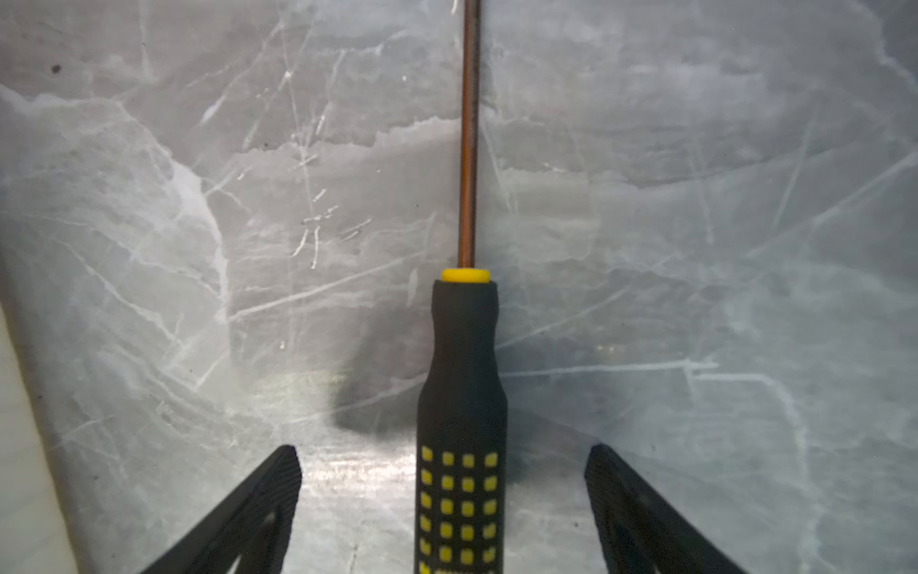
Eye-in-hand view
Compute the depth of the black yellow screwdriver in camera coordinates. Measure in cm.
8.2

